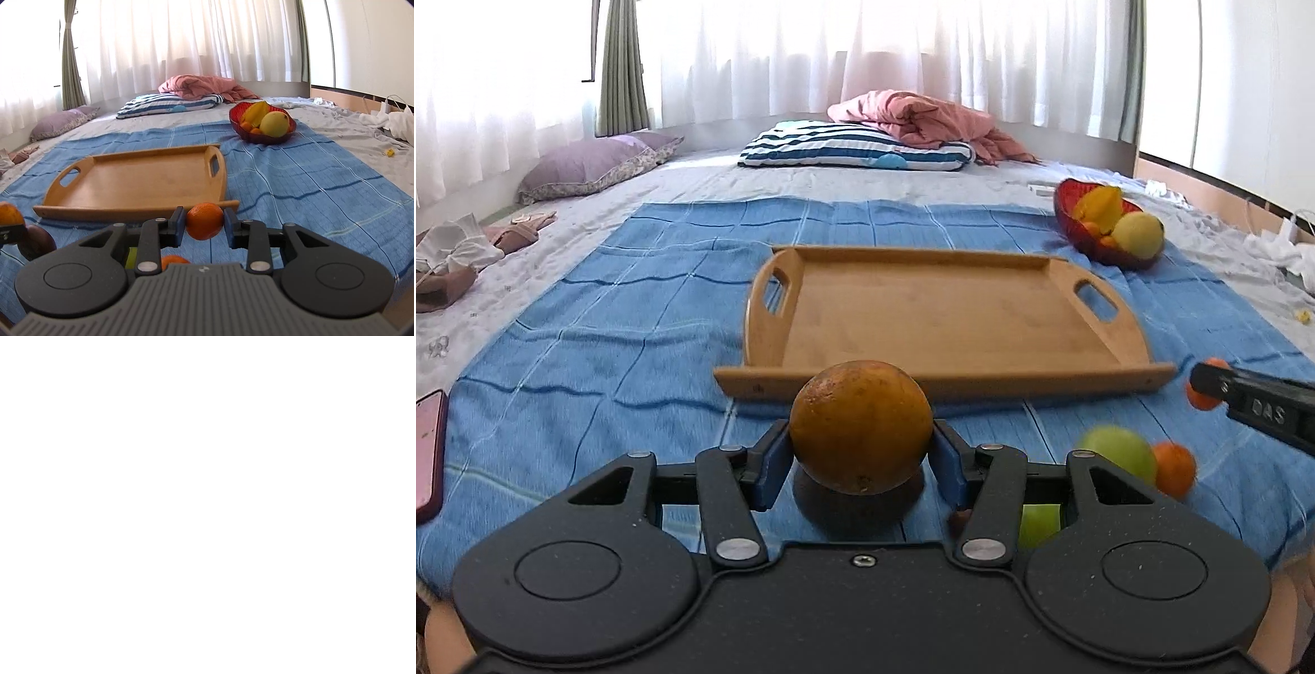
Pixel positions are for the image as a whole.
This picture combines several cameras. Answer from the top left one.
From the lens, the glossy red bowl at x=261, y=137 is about 21 inches away.
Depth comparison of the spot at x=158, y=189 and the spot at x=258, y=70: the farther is the spot at x=258, y=70.
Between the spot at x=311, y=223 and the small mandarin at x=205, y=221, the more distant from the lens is the spot at x=311, y=223.
